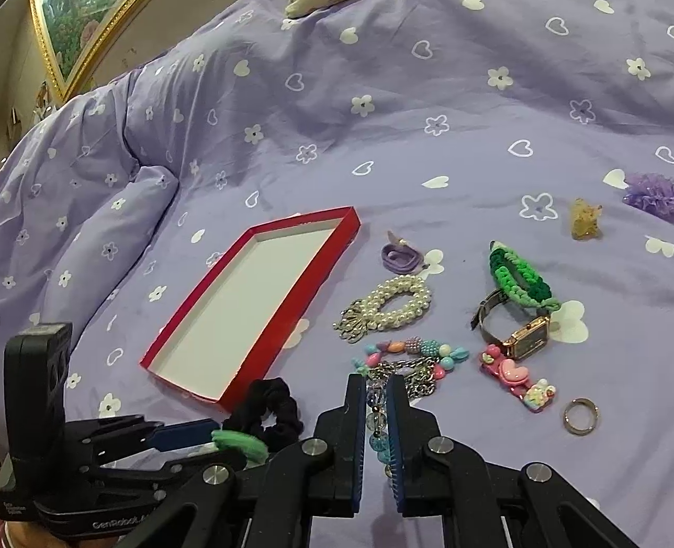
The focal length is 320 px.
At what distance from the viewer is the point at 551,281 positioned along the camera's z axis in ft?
0.730

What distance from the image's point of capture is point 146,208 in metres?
0.746

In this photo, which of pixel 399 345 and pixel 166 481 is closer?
pixel 166 481

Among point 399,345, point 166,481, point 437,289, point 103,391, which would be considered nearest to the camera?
point 166,481

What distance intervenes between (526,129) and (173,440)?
0.559m

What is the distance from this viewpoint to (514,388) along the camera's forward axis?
0.172 meters

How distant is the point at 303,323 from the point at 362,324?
6.7cm

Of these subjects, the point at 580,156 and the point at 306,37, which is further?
the point at 306,37

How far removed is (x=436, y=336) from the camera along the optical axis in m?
0.239

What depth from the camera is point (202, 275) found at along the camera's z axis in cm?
51.1

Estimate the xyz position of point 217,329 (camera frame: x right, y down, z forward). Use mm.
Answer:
(-152, 67, 382)

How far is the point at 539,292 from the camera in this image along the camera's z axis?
0.202 metres

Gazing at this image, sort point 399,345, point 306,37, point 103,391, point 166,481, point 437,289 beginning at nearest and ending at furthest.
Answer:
point 166,481, point 399,345, point 437,289, point 103,391, point 306,37

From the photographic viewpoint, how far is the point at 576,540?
0.035 meters

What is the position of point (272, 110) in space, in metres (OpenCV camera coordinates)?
(-0.136, -0.331, 0.584)

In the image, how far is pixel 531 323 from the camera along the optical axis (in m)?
0.190

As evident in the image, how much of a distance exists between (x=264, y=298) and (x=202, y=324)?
0.106 meters

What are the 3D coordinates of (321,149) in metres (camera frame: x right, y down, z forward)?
(-0.033, -0.234, 0.576)

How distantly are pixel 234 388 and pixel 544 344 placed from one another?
0.807 feet

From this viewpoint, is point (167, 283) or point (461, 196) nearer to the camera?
point (461, 196)

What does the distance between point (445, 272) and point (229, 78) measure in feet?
2.016

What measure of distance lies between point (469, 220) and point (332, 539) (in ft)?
1.030

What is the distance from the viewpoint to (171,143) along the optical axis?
0.751 m
